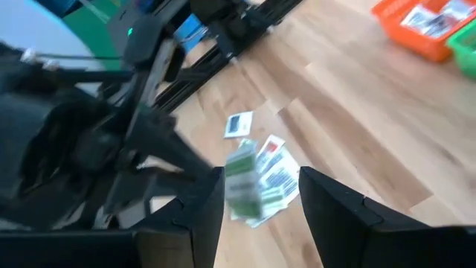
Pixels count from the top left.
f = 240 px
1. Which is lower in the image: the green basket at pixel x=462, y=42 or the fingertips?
The fingertips
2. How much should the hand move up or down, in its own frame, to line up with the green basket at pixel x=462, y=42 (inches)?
Up 2.3 inches
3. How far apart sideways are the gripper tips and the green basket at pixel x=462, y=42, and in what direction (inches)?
Right 9.2 inches
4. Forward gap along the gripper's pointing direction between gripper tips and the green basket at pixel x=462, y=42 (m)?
0.188 metres
